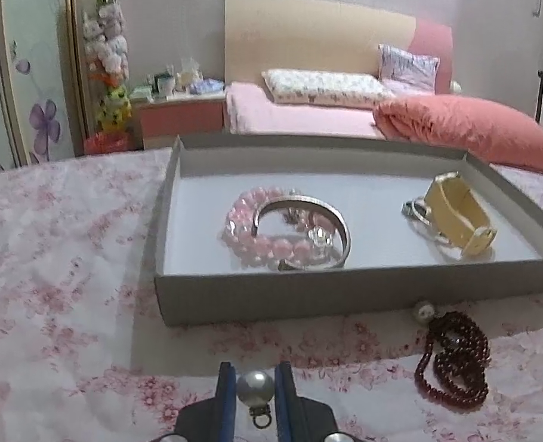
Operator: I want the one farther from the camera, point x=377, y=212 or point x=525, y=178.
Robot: point x=525, y=178
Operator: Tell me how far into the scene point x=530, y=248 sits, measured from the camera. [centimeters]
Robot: approx. 27.7 centimetres
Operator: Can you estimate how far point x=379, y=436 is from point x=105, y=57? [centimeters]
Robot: approx. 206.4 centimetres
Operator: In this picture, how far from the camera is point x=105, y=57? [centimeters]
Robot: approx. 169.0 centimetres
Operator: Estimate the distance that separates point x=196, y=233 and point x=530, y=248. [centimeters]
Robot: approx. 29.3 centimetres
